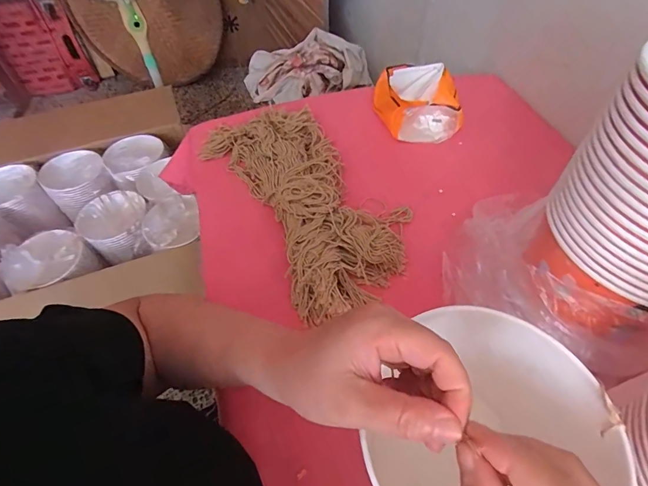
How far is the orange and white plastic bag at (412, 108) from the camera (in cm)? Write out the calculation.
Edge pixels: (372, 103), (460, 103)
Actual size ≈ 14.6 cm
Apparent size = 460 − 372 = 88 px
Focal length ≈ 370 px
Depth = focal length × actual size ÷ apparent size = 370 × 14.6 ÷ 88 = 61.4 cm
